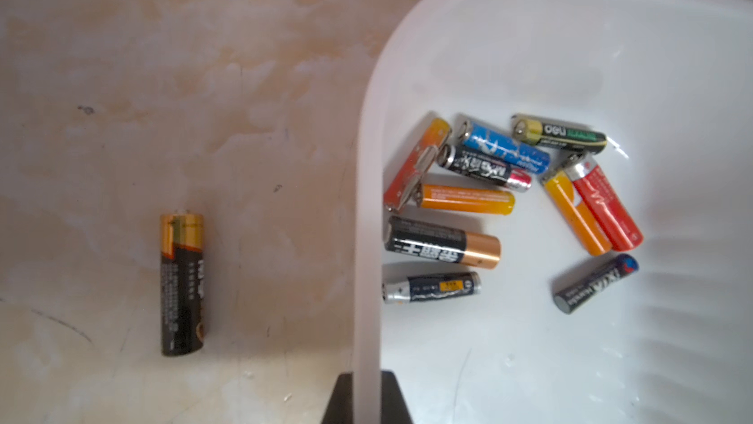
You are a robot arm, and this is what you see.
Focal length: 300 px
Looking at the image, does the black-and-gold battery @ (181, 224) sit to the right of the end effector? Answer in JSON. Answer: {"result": false}
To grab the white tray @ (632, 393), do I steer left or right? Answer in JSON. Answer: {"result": "right"}
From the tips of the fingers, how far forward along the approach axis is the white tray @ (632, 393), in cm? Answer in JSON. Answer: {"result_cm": 3.5}
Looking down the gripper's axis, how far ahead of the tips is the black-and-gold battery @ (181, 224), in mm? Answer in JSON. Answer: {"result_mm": 36}
